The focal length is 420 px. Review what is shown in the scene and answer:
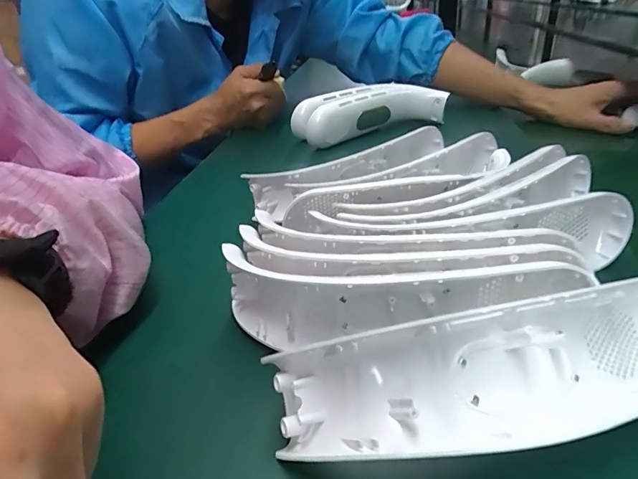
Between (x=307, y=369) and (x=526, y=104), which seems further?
(x=526, y=104)

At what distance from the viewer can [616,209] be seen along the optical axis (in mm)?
265

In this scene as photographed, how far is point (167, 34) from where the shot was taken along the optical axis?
0.62 meters

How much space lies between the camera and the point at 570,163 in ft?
1.02

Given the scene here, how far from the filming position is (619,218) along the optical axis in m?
0.27

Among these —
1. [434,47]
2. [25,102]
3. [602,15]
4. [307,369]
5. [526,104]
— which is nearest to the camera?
[307,369]

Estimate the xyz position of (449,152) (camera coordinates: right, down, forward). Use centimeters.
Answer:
(10.7, -7.1, 34.8)

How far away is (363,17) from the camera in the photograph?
702 mm

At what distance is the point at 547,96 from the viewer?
573 mm

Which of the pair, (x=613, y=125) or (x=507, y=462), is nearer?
(x=507, y=462)

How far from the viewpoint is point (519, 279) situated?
201mm

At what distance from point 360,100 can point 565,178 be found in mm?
290

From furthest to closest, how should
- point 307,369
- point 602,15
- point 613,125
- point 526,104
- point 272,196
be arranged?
point 602,15, point 526,104, point 613,125, point 272,196, point 307,369

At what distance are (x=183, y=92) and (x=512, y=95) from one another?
49.2cm

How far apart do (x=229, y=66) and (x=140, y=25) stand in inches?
5.88

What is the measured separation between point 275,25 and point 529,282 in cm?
63.2

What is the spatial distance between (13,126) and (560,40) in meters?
1.50

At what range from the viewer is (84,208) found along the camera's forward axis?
24.4 centimetres

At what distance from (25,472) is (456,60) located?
26.87 inches

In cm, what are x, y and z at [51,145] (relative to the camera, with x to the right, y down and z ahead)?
(-17.8, -6.2, 28.4)

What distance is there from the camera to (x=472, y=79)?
658mm

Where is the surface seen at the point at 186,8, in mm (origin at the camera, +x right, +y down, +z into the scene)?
(-183, -320, 587)

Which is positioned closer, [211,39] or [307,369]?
[307,369]
